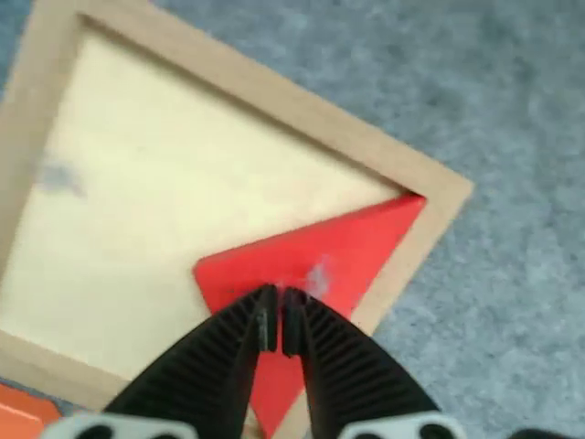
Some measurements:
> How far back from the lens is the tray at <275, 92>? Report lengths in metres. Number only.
0.104
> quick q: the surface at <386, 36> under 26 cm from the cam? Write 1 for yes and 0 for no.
1
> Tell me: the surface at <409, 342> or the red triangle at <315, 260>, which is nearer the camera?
red triangle at <315, 260>
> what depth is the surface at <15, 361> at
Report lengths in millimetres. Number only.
130
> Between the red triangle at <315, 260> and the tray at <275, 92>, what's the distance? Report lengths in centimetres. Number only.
4.7
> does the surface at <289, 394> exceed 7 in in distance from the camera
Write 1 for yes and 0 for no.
0
